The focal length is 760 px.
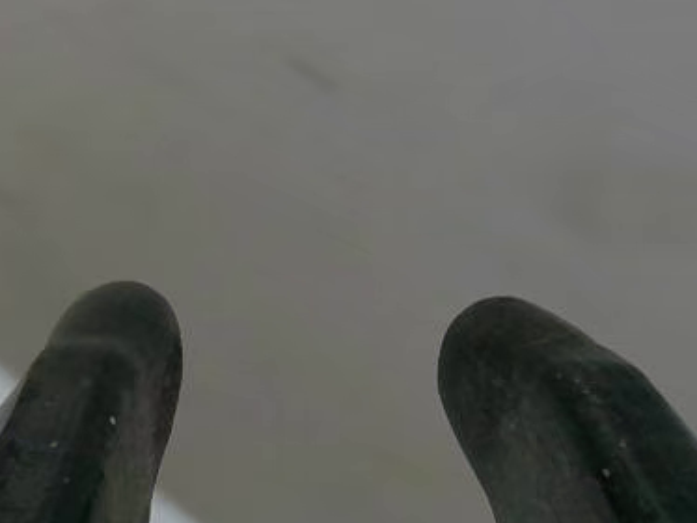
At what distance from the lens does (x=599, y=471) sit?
69mm

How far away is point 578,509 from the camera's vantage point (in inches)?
2.79

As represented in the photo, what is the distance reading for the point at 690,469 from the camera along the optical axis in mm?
68

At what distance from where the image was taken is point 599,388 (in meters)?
0.076

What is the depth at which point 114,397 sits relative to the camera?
69 mm

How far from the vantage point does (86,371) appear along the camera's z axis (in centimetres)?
7.0

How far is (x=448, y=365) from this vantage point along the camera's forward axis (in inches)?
4.17

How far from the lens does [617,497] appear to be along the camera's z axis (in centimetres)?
6.7
